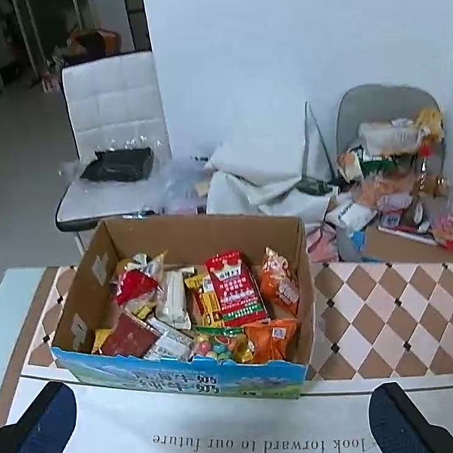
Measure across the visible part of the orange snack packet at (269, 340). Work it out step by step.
Real span ≈ 6.0 cm
Edge pixels: (248, 344), (293, 336)
Span in the image = sqrt((293 - 248)^2 + (344 - 336)^2) = 46 px
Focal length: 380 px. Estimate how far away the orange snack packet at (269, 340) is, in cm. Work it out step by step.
Distance from the camera = focal length * real span / span in the image = 380 * 6.0 / 46 = 49.6 cm
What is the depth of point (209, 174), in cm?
114.9
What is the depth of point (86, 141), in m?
1.395
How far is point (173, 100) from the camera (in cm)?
114.7
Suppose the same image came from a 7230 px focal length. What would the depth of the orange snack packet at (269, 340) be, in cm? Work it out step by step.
Distance from the camera = focal length * real span / span in the image = 7230 * 6.0 / 46 = 943.0 cm
